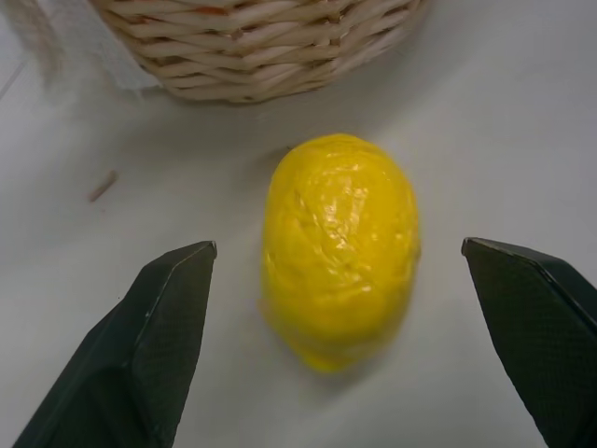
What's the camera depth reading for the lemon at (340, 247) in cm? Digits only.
9.2
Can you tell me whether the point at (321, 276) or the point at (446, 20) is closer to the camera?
point at (321, 276)
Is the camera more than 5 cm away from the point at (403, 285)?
yes
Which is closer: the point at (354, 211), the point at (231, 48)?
point at (354, 211)
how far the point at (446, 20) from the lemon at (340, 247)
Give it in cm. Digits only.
14.8
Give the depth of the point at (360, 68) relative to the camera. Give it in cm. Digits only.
17.3
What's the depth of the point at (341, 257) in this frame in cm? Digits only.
9.1
